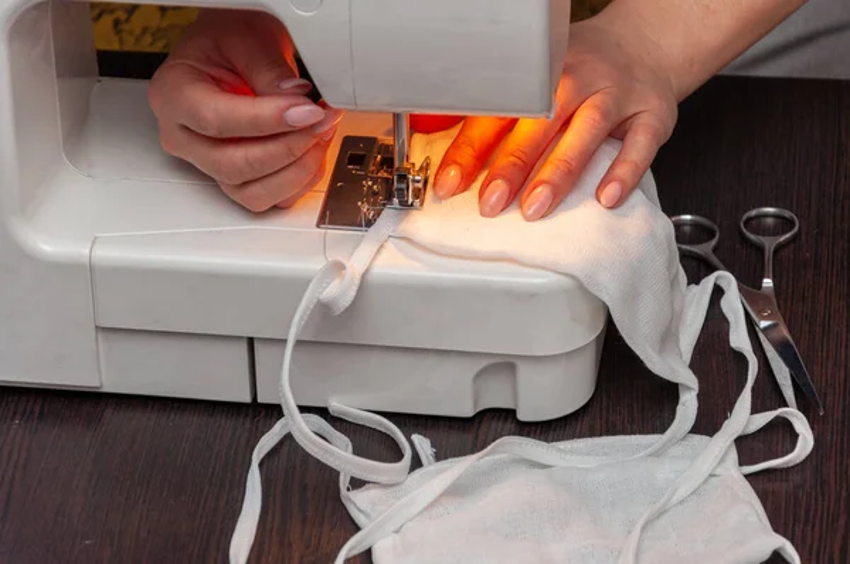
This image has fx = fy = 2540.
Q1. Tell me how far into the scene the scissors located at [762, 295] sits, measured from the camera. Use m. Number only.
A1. 1.32

